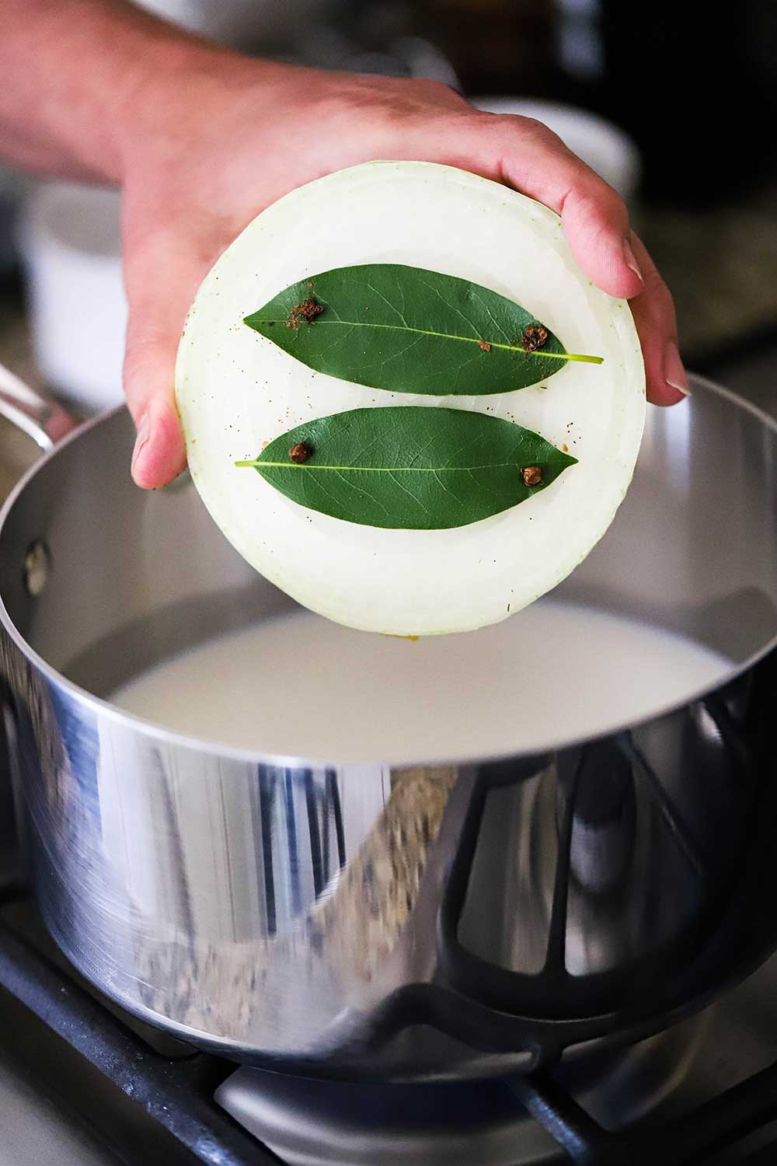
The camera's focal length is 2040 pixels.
The estimated depth of the halved white onion from the camera is 42.8 cm.
The additional distance from the camera to point [84, 531], beyond point [772, 933], is 8.8 cm.
Straight-line distance, the green bay leaf at [408, 330] to the halved white onion at [291, 393]: 2.9 cm.
The 3D distance between point [772, 933] and point [704, 706] comes to 6.3 cm.
The camera is separated from the green bay leaf at [408, 330] by 41.9 cm.
In this image, the depth of point [725, 422] is roughly 48.6 cm.
As the crow flies, point [725, 422] to point [84, 531] is 15.7 cm.
Point [704, 706] is at a depth of 37.0 cm.
